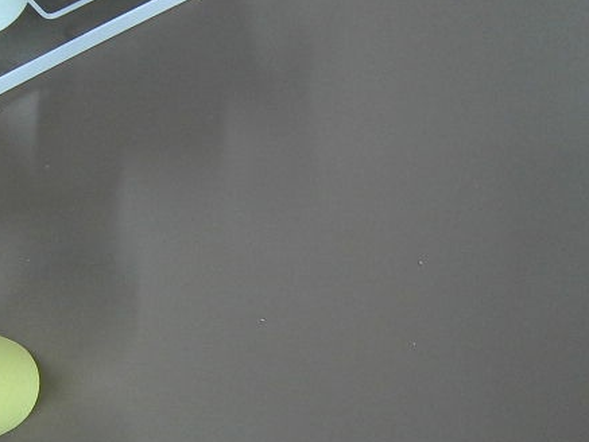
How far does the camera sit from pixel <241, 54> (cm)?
41.3 centimetres

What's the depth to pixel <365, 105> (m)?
0.402 metres

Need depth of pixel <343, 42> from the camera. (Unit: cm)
41.1 centimetres

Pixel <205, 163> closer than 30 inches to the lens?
yes

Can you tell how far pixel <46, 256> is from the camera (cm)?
39.0 centimetres

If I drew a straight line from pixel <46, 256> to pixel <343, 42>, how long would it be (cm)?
23.3 centimetres

